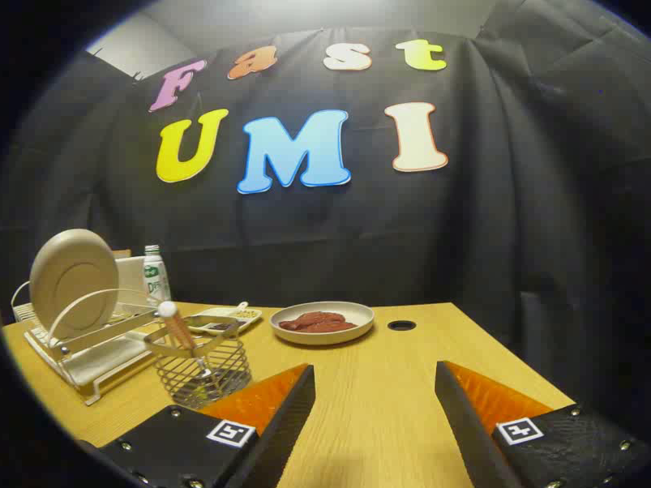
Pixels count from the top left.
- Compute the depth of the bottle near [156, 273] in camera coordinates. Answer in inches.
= 20.7
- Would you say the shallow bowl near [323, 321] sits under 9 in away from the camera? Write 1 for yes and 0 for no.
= 0
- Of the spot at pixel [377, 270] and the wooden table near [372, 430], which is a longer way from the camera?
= spot at pixel [377, 270]
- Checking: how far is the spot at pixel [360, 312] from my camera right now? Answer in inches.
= 20.5
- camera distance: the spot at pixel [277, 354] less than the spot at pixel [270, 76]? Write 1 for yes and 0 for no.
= 1
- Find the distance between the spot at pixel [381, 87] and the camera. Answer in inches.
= 29.6
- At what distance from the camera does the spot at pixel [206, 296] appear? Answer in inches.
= 31.1
